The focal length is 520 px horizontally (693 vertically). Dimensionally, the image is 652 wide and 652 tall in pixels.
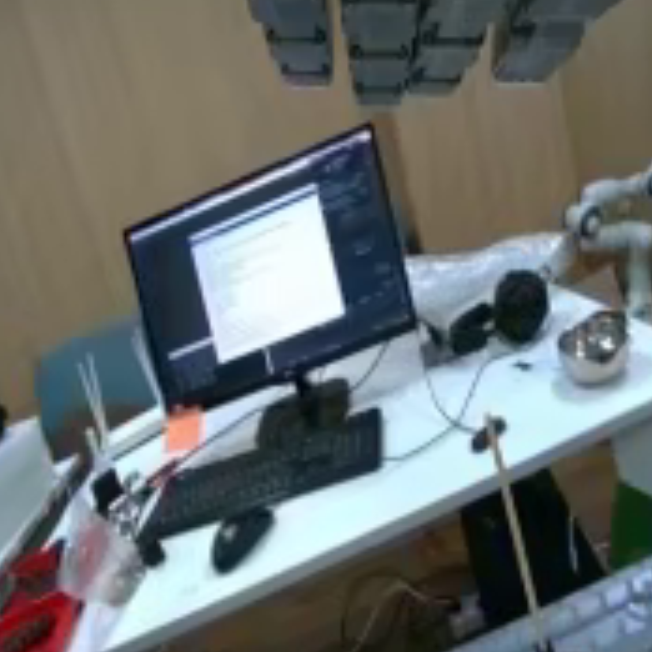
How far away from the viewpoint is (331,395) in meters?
1.109

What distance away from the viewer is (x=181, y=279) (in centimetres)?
107.9

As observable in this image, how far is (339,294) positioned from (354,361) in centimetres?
25.2

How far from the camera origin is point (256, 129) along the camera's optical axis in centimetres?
267.6

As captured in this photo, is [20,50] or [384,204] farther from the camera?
[20,50]

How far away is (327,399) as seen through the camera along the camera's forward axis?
1100 mm

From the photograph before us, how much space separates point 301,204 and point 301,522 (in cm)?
47.9

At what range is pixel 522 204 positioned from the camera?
2.537 meters

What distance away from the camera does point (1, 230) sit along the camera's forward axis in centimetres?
273.0

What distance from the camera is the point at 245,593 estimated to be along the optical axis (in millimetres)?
728

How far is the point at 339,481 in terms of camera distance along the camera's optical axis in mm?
853

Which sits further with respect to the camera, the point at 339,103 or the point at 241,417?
the point at 339,103

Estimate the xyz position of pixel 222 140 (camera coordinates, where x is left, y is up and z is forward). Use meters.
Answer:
(0.538, 0.733, 2.689)

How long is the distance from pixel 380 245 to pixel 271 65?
1868mm

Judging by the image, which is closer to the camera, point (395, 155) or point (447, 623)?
point (447, 623)

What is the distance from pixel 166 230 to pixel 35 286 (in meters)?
2.084

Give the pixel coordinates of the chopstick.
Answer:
(515,533)

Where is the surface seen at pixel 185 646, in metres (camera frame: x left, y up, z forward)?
(0.495, -0.852, 1.850)
